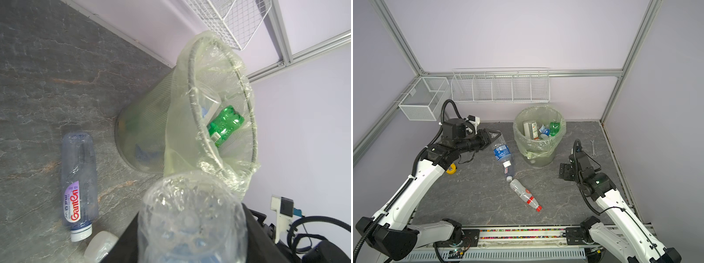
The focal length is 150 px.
How far does the green bottle @ (225, 123) lie from the point of view of this shot? -> 36.6 cm
For the surface at (280, 13) and the surface at (273, 186), which is farther from the camera? -> The surface at (273, 186)
At what distance from the camera does the surface at (133, 248) appear? -> 6.8 cm
Between the green bottle @ (225, 123) and the surface at (273, 186), how far is it? -> 49.9 cm
Estimate depth: the surface at (92, 19). -> 42.3 cm
Is the camera more than 60 cm away from the surface at (221, 71)? (yes/no) -> No
What's the range from the camera to the surface at (326, 119)? -> 53.7 cm
Is the surface at (96, 128) in excess of 88 cm from the lens? (yes/no) -> No
